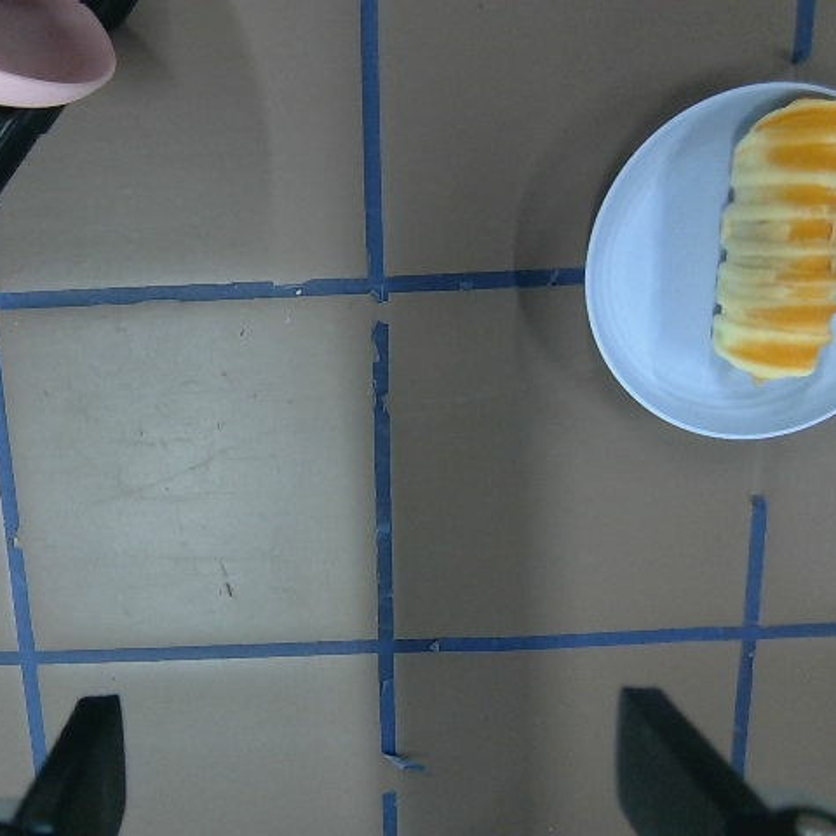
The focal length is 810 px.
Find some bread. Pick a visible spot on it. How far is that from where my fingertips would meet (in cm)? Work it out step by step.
Where the fingertips would meet: pixel (363, 710), depth ≈ 16.0 cm
Bread: pixel (784, 235), depth ≈ 43.5 cm
Ahead = object depth - fingertip depth = 43.5 - 16.0 = 27.5 cm
Right of the fingertips ≈ 24.9 cm
Down from the fingertips ≈ -15.6 cm
Distance = √(ahead² + right² + down²) = √(27.5² + 24.9² + (-15.6)²) = 40.2 cm
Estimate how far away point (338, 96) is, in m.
0.464
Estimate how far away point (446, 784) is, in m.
0.565
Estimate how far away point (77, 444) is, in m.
0.514
